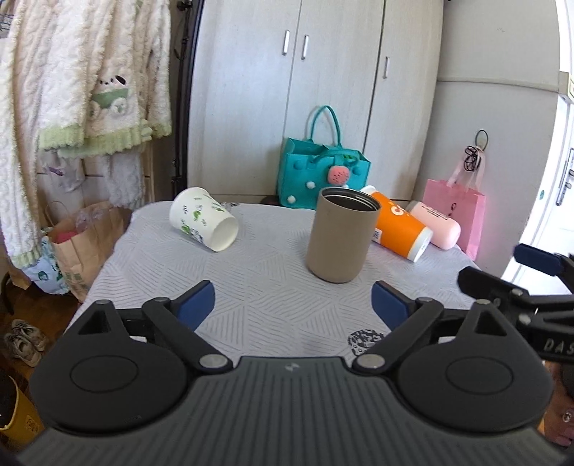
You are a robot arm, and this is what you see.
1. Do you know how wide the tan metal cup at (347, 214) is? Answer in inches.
2.8
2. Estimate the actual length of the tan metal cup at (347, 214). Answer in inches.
4.6
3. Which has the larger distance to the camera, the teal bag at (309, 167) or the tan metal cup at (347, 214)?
teal bag
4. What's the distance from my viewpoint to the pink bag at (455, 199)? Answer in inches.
36.0
